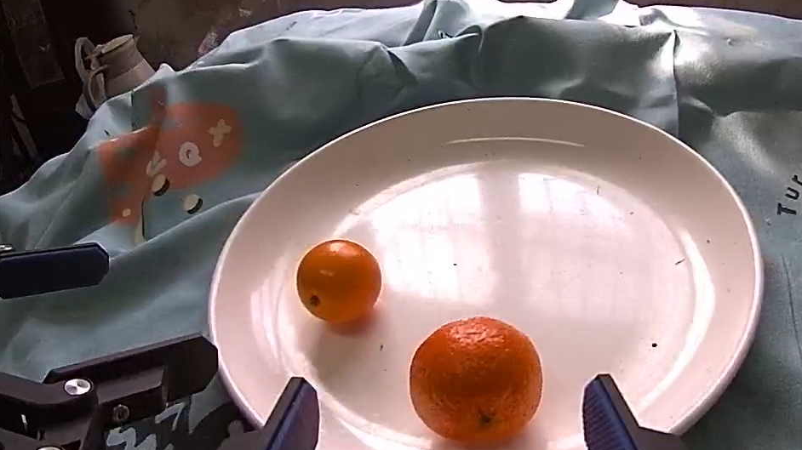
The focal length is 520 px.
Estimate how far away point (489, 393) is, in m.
0.159
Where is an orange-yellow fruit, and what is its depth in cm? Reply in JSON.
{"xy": [478, 372], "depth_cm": 16.1}
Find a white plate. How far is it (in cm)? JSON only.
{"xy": [568, 222], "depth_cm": 27.1}
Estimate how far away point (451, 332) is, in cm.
17.5
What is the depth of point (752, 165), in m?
0.277
